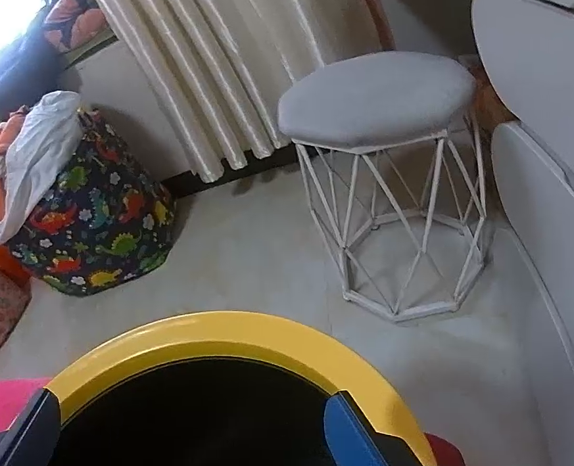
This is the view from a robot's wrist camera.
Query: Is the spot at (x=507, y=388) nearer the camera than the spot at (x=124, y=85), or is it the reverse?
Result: spot at (x=507, y=388)
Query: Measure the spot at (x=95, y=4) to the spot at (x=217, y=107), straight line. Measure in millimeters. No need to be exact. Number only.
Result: 538
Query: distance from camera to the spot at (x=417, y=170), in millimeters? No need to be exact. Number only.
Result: 1109
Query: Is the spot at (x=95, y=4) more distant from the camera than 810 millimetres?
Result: Yes
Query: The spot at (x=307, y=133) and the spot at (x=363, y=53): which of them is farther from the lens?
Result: spot at (x=363, y=53)
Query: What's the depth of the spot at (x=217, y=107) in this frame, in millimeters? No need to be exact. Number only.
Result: 1119
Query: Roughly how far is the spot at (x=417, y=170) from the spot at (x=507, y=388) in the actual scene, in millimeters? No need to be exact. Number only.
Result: 663
